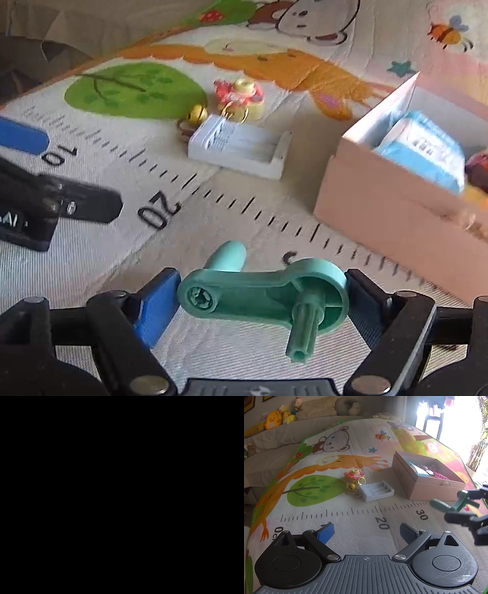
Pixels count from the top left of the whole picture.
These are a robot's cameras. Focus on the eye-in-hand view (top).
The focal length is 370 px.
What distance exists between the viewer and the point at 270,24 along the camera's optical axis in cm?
71.6

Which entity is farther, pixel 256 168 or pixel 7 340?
pixel 256 168

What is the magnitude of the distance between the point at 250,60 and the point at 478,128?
0.976 ft

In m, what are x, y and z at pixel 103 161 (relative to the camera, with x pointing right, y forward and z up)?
(-0.111, 0.281, 0.029)

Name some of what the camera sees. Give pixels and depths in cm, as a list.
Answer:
- pink box [421,229]: 21.0 cm
- green crank handle [263,294]: 12.7 cm

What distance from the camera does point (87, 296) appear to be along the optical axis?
0.19 meters

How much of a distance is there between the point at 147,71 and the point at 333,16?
42.4 centimetres

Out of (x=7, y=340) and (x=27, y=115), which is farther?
(x=27, y=115)

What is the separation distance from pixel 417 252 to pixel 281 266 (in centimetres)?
8.8

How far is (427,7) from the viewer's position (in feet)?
1.74

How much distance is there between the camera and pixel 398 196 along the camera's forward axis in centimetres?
21.0

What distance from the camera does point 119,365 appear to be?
0.204ft

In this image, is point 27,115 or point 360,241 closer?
point 360,241

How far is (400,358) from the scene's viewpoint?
0.207 feet

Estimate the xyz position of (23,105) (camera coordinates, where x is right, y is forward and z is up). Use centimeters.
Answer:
(-23.6, 34.1, 9.6)

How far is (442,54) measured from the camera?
1.619 ft

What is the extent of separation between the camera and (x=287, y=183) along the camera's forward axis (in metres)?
0.29

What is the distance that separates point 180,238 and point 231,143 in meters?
0.10
